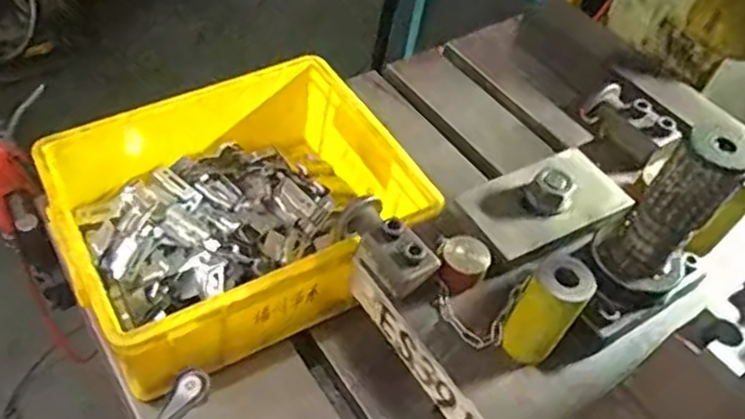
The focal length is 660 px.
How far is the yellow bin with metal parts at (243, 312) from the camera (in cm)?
68.8
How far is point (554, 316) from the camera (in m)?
0.478
